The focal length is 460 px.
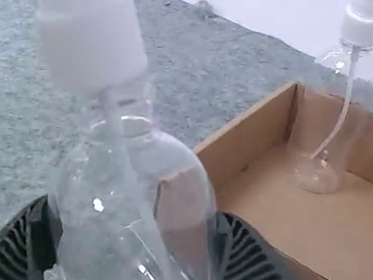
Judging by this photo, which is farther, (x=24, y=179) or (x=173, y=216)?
(x=24, y=179)

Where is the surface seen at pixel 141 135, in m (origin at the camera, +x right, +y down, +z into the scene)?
(-0.010, -0.001, 0.102)

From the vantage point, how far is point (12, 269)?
96 mm

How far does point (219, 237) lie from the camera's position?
11.5cm

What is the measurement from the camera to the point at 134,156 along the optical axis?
4.07 inches

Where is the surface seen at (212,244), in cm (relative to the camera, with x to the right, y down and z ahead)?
(0.7, 2.6, 11.8)

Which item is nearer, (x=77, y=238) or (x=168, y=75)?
(x=77, y=238)

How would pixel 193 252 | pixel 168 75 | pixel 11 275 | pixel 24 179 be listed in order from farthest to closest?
pixel 168 75 → pixel 24 179 → pixel 193 252 → pixel 11 275

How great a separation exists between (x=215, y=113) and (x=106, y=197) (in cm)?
30.8

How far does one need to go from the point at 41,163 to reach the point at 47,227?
20.1cm

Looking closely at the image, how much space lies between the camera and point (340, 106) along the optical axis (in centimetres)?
32.4

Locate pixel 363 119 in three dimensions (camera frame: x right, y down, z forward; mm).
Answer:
(123, -14, 329)

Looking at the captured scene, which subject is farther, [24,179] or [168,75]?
[168,75]

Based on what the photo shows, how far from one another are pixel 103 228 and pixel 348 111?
0.839 feet

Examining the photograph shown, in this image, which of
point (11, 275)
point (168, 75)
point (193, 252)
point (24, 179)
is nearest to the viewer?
point (11, 275)

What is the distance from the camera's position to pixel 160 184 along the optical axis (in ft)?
0.351

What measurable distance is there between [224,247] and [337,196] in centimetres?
27.0

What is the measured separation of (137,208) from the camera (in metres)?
0.107

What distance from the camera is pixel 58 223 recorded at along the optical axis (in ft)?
0.369

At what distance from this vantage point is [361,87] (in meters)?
0.312

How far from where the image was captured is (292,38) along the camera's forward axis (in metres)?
0.568
